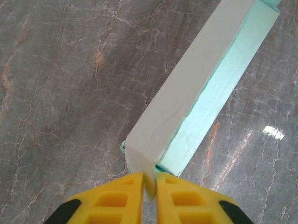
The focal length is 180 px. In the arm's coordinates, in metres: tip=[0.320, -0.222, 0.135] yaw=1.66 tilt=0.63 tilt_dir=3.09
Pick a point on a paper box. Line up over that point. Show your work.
Paper box: pixel (195, 84)
Going straight down, the gripper lands at: (149, 180)
Gap right in the image ≈ 0.030 m
Gap up in the image ≈ 0.056 m
Image right, in the arm's axes = (cos(yaw), sin(yaw)) = (cos(1.66), sin(1.66)) = (-0.089, 0.996)
Image up, in the arm's axes = (-sin(yaw), cos(yaw)) = (-0.996, -0.089)
Move = gap right × image right + gap up × image up = 0.030 × (-0.089, 0.996) + 0.056 × (-0.996, -0.089) = (-0.058, 0.025) m
New position = tip + move = (0.320, -0.222) + (-0.058, 0.025) = (0.262, -0.197) m
Distance to move = √((-0.058)² + 0.025²) = 0.063 m
Lined up already (within 0.02 m)? 0.063 ≥ 0.02, so no
